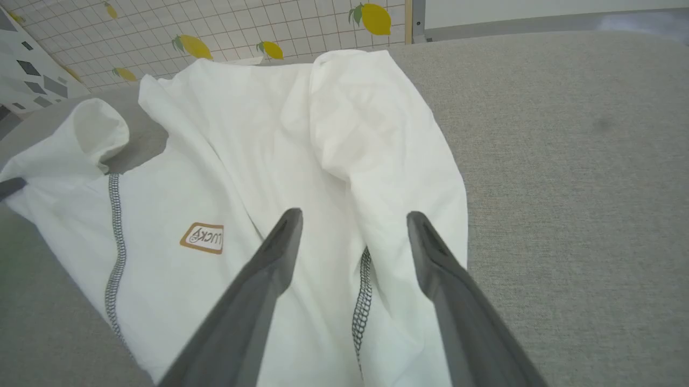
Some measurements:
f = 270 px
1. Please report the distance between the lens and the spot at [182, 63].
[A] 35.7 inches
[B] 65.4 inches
[A]
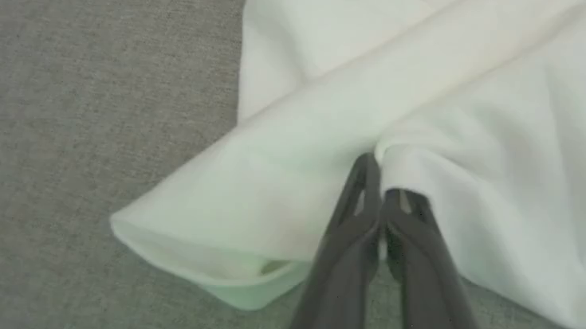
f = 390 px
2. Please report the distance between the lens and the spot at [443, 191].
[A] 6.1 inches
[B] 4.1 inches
[B]
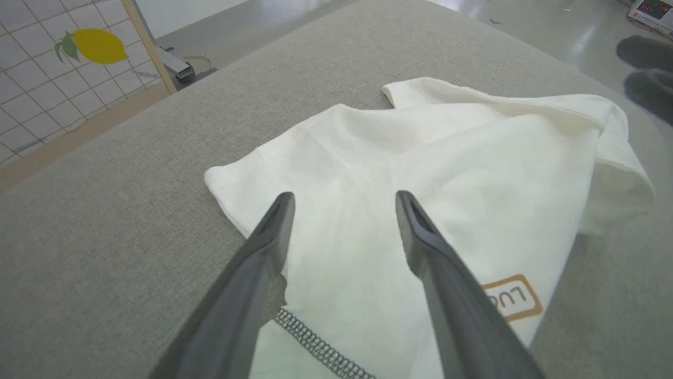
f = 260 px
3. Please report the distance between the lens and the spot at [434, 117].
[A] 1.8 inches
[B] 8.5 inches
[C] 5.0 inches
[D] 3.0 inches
[B]
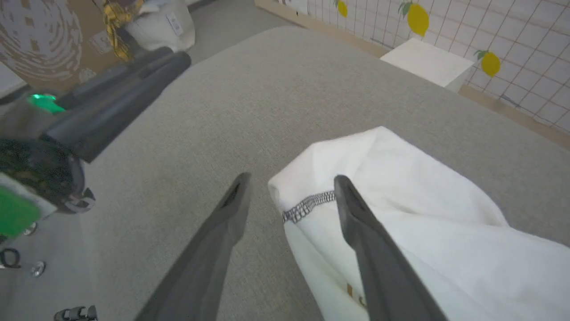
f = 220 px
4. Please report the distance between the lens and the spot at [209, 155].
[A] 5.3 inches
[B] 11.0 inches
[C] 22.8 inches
[B]
